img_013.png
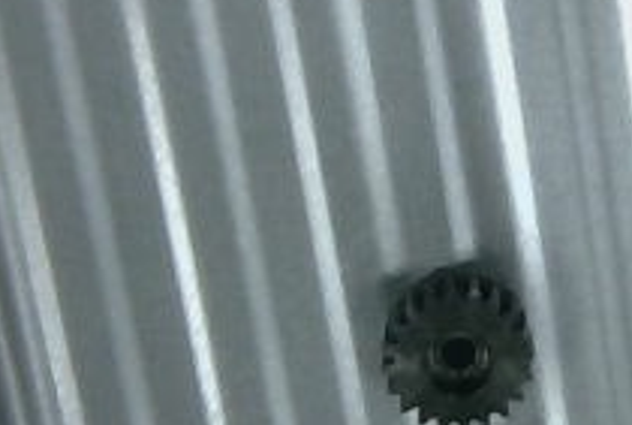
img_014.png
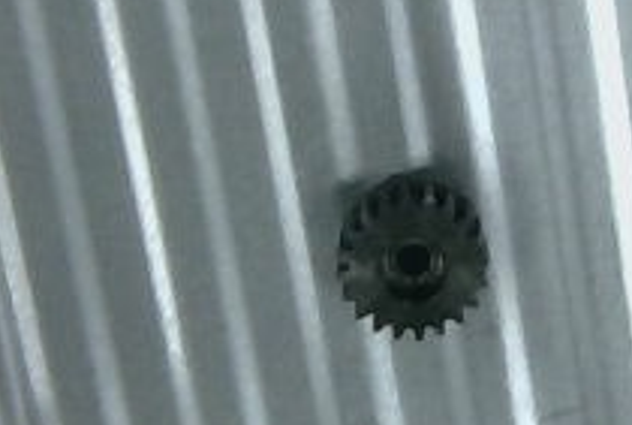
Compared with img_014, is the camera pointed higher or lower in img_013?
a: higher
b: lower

a

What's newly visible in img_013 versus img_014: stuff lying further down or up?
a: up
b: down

a

